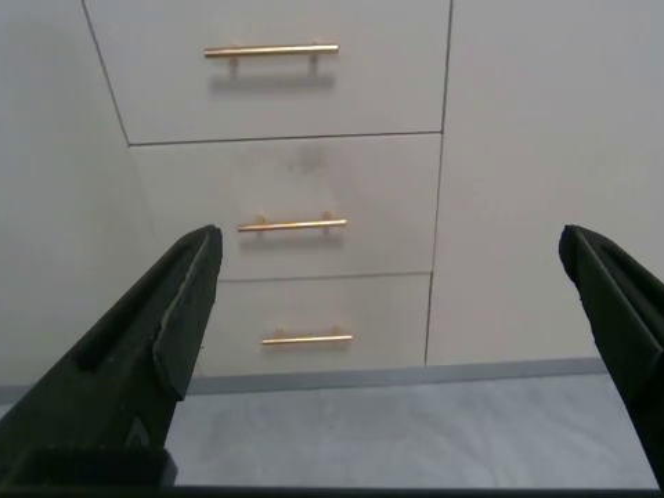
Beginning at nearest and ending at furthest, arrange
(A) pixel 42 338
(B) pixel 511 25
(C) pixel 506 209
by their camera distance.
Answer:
(B) pixel 511 25 < (C) pixel 506 209 < (A) pixel 42 338

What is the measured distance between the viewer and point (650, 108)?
57.6 centimetres

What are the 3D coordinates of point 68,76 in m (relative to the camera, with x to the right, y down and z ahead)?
(-0.318, -0.209, 0.562)

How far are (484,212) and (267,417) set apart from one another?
1.751ft

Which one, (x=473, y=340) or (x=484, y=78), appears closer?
(x=484, y=78)

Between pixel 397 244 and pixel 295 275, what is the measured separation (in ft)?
0.581

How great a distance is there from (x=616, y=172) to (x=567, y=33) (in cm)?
22.4

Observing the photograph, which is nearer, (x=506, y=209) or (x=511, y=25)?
(x=511, y=25)

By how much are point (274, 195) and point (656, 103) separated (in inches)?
21.22

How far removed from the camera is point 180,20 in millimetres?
527

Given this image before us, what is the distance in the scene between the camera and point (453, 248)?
719 millimetres

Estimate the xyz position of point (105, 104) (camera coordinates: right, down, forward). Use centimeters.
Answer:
(-28.3, -18.3, 58.1)

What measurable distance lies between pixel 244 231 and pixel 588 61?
0.523 metres

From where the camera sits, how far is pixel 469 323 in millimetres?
819

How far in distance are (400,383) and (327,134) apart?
20.54 inches

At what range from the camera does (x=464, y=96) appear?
575 millimetres

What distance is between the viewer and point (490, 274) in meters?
0.750

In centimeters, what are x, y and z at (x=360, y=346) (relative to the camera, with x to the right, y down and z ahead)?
(5.6, 18.5, 85.4)

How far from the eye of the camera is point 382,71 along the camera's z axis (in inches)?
21.99

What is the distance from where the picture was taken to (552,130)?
59.9cm

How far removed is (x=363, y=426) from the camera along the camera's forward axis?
2.643ft

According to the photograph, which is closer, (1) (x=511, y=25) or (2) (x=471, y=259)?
(1) (x=511, y=25)

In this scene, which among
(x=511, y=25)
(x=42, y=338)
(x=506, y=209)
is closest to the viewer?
(x=511, y=25)
